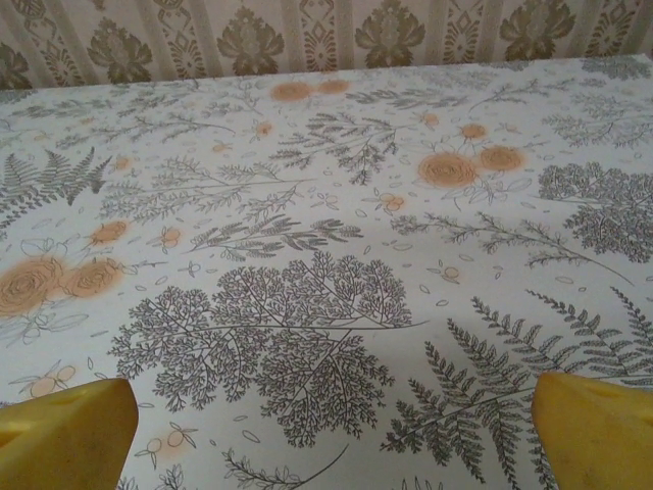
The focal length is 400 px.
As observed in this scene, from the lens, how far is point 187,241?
25.4 centimetres

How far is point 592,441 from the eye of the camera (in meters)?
0.074

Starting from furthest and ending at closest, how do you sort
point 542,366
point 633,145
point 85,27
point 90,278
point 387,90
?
point 85,27 → point 387,90 → point 633,145 → point 90,278 → point 542,366

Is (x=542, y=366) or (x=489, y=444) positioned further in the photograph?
(x=542, y=366)

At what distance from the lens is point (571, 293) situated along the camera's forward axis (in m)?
0.206

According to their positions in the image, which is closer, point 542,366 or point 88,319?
point 542,366

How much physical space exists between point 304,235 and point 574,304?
0.503 feet

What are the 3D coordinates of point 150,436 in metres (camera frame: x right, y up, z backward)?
(-0.079, -0.084, -0.173)

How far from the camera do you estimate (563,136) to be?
0.300 metres

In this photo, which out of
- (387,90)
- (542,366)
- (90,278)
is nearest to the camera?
(542,366)

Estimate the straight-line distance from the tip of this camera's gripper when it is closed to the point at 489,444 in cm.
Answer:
10.4

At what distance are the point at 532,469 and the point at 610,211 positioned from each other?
6.65 inches

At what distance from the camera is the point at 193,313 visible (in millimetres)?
216

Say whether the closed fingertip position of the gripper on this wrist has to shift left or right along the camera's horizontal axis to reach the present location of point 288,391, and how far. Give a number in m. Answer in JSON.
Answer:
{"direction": "left", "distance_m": 0.020}

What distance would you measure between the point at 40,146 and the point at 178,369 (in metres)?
0.281

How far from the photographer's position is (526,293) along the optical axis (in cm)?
20.8

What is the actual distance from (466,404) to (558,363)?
49 millimetres

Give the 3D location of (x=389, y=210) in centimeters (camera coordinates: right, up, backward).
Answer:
(3.9, 2.2, -25.9)

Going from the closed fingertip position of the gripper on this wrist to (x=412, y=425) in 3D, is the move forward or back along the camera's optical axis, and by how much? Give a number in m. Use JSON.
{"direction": "forward", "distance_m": 0.075}

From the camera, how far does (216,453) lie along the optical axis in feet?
0.546

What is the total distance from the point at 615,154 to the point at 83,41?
0.503 metres

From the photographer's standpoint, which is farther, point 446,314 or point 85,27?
point 85,27

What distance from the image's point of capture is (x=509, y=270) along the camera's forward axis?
0.220m

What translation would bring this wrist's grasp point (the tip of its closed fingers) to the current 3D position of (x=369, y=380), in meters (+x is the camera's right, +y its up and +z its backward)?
(0.017, -0.027, -0.090)

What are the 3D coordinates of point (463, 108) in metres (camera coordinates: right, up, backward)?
(0.114, 0.116, -0.338)

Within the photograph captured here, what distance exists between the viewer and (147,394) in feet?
0.613

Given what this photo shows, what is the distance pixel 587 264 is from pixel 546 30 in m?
0.287
